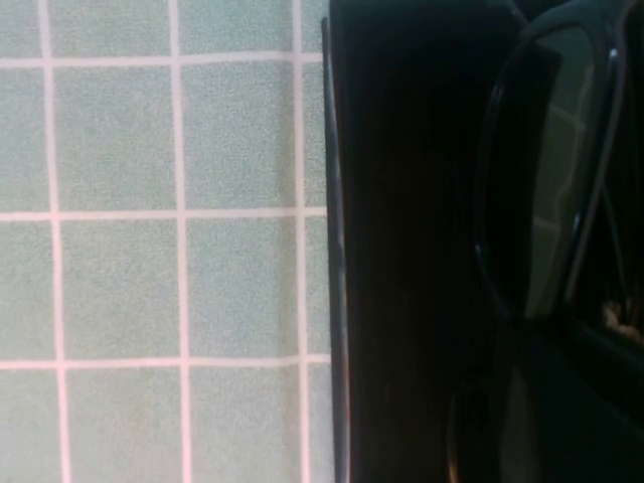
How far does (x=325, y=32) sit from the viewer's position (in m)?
0.20

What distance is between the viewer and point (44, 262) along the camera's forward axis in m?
0.21

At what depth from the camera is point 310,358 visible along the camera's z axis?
0.21 meters

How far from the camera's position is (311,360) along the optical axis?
0.704ft

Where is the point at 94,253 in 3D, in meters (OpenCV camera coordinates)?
(-0.078, 0.000, 0.212)

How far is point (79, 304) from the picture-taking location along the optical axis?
0.697 feet

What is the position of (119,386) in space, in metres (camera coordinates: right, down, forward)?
(-0.070, 0.046, 0.214)

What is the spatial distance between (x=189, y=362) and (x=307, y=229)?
0.204 feet

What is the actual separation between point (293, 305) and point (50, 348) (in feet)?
0.28

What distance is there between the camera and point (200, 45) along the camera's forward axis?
0.21 meters

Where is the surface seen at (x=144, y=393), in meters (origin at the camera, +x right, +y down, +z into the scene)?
(-0.061, 0.049, 0.215)

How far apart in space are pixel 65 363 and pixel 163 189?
69 millimetres

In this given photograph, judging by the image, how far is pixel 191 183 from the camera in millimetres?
212

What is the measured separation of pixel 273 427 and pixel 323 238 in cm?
6.9

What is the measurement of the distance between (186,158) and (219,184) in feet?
0.05

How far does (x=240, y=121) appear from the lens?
0.695ft

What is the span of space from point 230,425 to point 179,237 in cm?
6.8

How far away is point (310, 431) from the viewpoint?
216 mm
